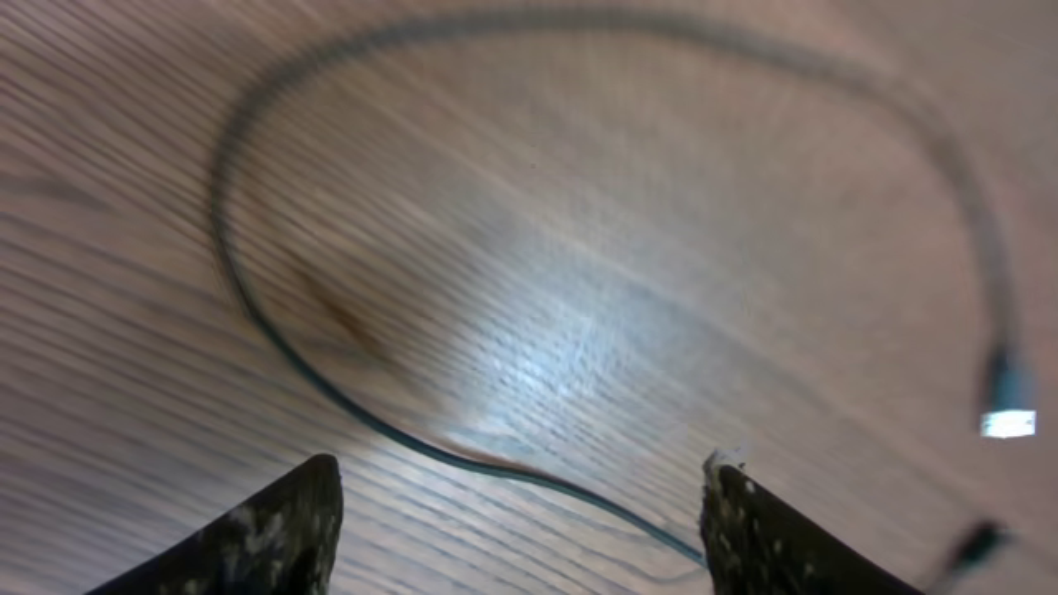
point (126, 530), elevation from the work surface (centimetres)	0
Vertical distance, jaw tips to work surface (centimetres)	13
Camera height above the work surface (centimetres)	22
